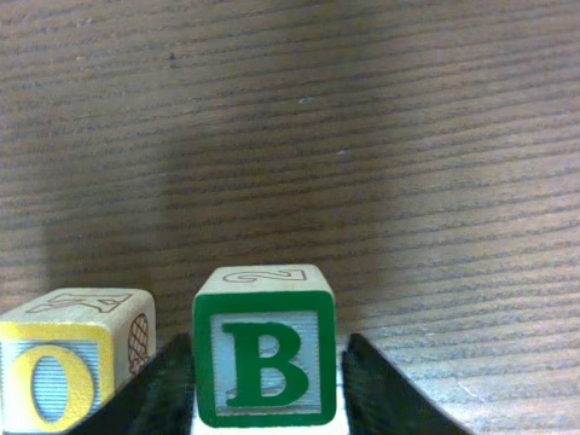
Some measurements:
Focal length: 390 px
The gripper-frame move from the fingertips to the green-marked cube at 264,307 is 0.1 centimetres right, 2.1 centimetres up and 0.8 centimetres back.
